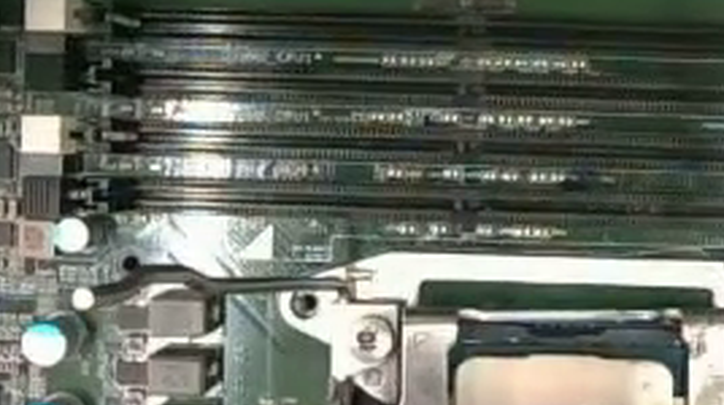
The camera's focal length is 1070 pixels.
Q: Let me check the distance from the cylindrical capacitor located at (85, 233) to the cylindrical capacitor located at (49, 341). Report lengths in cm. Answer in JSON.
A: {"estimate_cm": 2.0}
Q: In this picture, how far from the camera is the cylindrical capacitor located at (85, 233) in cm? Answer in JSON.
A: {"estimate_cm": 18.8}
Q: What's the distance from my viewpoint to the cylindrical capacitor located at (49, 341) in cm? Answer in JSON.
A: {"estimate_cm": 18.8}
